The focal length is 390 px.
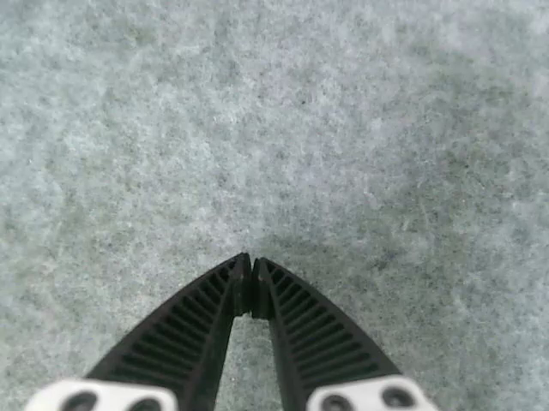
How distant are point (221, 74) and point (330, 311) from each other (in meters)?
0.093

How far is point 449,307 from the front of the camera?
0.464 ft

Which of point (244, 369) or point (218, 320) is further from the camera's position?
point (244, 369)

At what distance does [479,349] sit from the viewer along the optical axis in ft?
0.463

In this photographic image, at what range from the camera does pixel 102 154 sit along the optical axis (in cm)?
13.8

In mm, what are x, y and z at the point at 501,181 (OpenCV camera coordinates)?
(87, -7, 148)

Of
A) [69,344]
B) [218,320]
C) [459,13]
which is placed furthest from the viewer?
[459,13]

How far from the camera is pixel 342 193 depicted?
0.142 m

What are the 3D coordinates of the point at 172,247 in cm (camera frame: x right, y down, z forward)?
(-3.4, 1.7, 13.6)

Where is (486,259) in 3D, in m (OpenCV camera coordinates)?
(0.080, 0.022, 0.144)

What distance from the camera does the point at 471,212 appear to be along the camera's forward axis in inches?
5.72

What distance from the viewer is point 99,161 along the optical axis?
0.451ft

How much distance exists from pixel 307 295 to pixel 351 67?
0.089m

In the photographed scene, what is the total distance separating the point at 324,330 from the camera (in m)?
0.092

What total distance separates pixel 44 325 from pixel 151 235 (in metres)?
0.045

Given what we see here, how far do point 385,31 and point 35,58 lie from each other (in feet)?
0.422

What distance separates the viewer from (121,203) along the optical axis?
0.137 meters

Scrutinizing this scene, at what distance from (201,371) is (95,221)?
7.7cm

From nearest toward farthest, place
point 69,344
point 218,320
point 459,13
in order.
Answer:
point 218,320
point 69,344
point 459,13

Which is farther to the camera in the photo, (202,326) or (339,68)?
(339,68)

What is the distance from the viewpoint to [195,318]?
9.6 centimetres

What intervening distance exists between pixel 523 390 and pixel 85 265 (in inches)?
6.41

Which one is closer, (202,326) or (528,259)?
(202,326)
